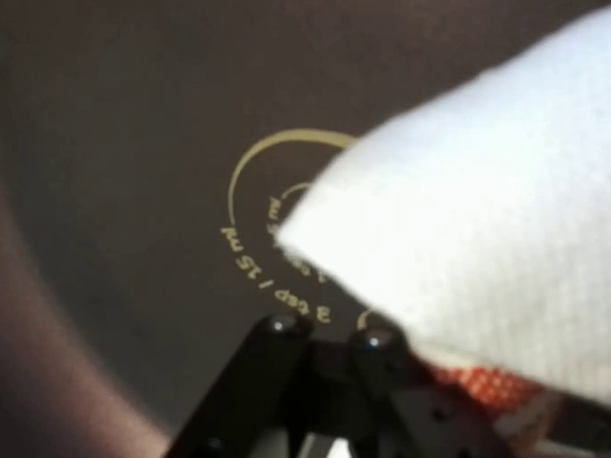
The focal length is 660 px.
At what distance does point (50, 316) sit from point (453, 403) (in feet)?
0.68

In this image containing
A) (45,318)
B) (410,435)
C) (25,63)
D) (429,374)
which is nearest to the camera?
(410,435)

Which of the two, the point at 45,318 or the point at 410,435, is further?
the point at 45,318

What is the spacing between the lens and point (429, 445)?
9.5cm

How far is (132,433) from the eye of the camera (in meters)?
0.27

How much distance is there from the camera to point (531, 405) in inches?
4.58

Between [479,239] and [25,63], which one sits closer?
[479,239]

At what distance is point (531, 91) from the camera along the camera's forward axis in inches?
4.45

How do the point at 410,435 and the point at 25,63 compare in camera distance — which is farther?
the point at 25,63

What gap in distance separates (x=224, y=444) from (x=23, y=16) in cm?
16.2

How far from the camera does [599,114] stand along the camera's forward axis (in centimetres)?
10.5

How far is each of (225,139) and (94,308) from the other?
101 mm

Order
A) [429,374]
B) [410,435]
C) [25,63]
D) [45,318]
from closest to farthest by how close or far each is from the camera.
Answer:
[410,435]
[429,374]
[25,63]
[45,318]

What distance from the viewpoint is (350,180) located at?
12.6cm

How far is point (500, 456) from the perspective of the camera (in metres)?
0.09

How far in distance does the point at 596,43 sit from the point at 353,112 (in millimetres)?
73

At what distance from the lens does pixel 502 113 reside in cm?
11.5

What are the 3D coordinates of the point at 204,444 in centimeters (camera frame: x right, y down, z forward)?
(-1.5, 3.3, 10.3)

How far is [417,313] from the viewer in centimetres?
11.7

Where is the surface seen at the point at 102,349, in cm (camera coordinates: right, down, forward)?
(-7.9, 4.8, 26.7)

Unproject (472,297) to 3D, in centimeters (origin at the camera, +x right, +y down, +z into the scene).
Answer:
(2.9, 1.2, 11.3)

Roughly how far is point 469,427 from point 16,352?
0.23 metres
